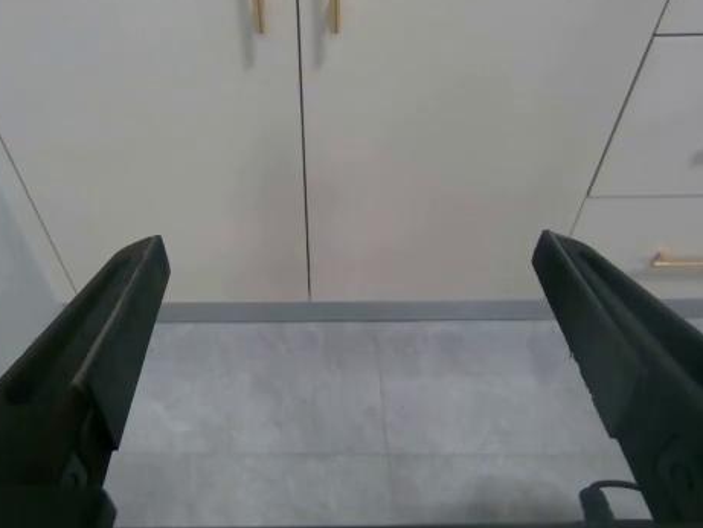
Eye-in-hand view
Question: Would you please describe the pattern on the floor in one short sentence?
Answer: The floor has a mottled grey surface with thin straight lines between the tiles.

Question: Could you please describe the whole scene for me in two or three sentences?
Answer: Two dark gripper fingers reach in from the left and right sides of the view. Beyond them are pale cabinets with gold-coloured handles, standing above a grey tiled floor. The floor between the fingers is clear, and a small part of a black cable shows near the bottom right.

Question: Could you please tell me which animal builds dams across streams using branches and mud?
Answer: The beaver

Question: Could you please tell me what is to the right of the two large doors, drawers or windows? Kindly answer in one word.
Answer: Drawers

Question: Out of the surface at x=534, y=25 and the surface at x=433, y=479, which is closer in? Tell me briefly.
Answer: That would be the surface at x=534, y=25.

